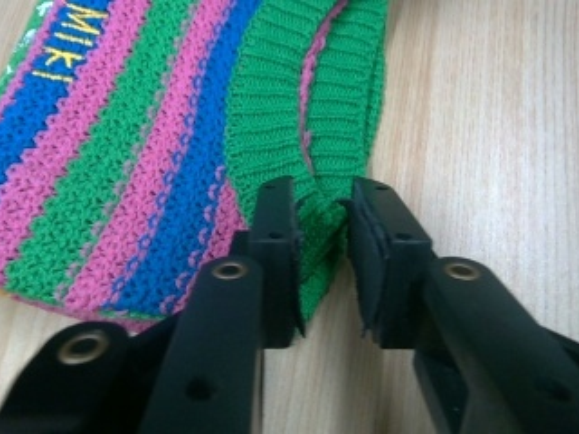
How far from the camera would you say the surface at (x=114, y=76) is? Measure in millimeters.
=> 131
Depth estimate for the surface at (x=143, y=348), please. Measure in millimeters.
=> 63
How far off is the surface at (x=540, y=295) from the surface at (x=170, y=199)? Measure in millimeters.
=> 106
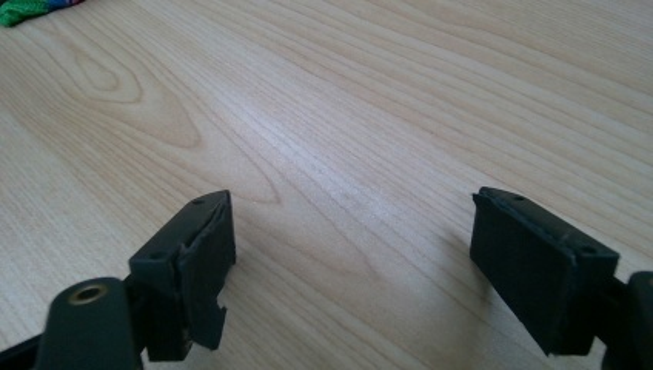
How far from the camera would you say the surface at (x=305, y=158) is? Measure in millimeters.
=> 135
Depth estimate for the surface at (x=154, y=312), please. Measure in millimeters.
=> 63
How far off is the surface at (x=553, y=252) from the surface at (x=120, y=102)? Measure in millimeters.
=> 169
